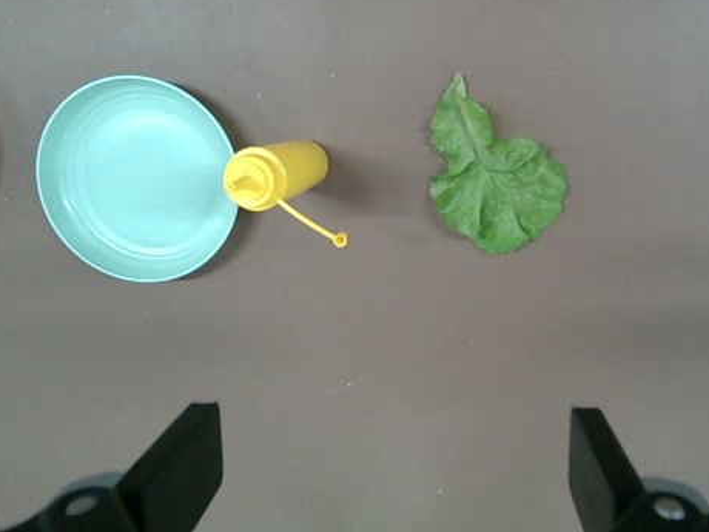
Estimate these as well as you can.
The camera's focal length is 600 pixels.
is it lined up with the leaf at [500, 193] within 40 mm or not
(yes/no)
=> no
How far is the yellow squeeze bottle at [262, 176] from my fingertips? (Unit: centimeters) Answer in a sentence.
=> The distance separating the yellow squeeze bottle at [262, 176] from the fingertips is 29.9 cm.
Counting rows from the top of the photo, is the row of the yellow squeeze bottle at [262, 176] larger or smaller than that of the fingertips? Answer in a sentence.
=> The row number is smaller for the yellow squeeze bottle at [262, 176].
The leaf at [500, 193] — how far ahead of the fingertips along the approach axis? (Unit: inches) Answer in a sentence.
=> Projected onto the approach axis, the distance from the fingertips to the leaf at [500, 193] comes to 16.0 in.
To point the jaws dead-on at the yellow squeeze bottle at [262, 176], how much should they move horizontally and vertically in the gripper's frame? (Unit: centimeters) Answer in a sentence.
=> Aligning the claw with the yellow squeeze bottle at [262, 176] in the tool frame takes 11.4 cm to the left and 4.8 cm up.
